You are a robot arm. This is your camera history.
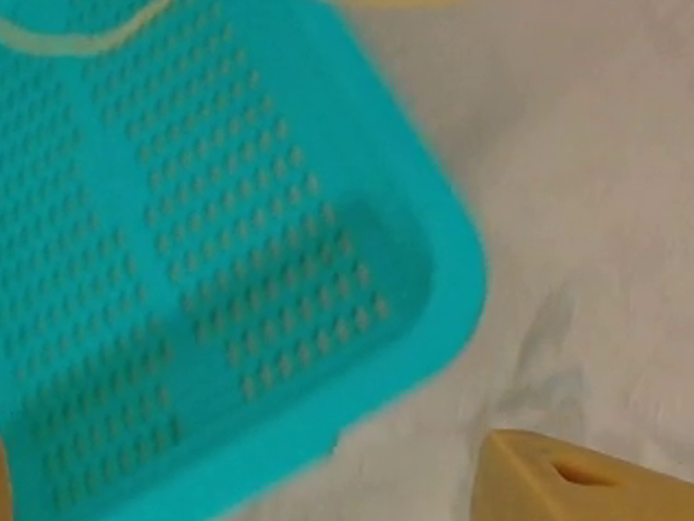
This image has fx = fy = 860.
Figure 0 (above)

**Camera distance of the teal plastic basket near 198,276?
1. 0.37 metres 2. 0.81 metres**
1

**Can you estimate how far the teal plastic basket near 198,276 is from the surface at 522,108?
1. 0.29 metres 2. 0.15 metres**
2

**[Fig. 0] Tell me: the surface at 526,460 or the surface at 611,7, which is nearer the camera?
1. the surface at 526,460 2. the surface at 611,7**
1

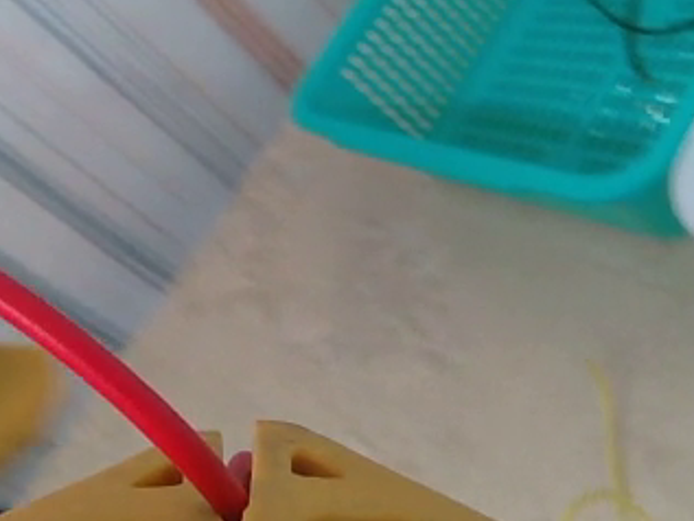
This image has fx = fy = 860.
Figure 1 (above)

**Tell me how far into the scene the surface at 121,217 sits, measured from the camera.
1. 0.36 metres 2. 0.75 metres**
2

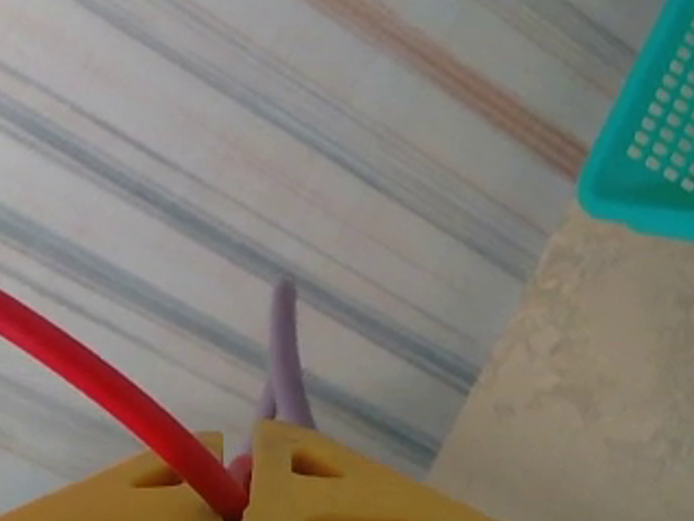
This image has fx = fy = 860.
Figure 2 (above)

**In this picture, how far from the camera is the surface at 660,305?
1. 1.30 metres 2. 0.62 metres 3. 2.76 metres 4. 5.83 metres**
2

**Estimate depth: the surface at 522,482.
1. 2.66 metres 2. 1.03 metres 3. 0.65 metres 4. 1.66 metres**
3

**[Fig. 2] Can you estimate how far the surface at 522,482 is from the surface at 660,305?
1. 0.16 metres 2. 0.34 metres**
1

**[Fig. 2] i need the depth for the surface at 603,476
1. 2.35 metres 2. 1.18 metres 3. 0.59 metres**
3

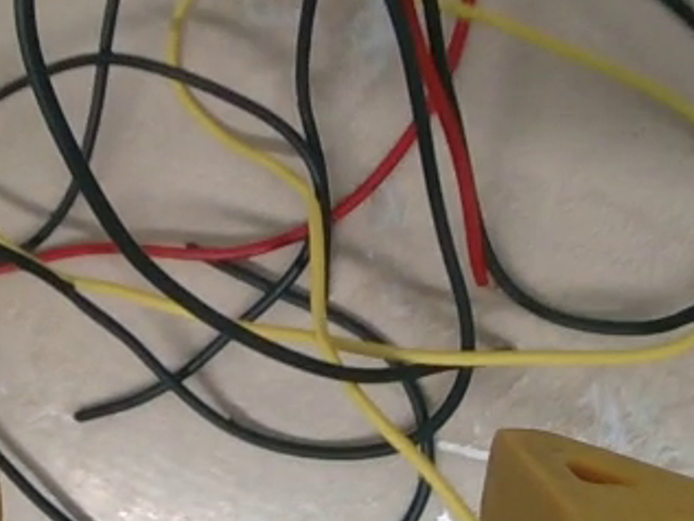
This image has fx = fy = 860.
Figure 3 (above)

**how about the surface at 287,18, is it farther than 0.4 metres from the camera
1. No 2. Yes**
1

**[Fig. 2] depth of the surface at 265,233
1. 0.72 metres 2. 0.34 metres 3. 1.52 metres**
1

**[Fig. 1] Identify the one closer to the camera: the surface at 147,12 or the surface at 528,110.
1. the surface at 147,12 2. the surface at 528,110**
2

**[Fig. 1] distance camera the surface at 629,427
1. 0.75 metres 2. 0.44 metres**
2

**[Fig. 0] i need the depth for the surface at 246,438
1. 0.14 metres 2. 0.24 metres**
2

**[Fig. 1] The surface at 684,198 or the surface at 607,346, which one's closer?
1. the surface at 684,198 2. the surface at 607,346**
1

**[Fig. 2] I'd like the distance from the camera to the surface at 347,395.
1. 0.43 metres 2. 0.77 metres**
2

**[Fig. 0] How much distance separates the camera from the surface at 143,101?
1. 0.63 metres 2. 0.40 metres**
2

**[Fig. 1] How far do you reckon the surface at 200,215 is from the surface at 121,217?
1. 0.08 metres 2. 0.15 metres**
1

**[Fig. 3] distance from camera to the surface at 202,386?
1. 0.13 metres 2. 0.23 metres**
2

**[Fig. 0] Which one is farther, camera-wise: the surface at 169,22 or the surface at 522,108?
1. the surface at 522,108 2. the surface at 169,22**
2

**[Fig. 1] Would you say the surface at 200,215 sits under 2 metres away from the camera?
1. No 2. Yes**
2

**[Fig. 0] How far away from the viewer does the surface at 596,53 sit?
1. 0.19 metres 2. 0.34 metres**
2

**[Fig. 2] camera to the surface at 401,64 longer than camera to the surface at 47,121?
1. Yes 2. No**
1

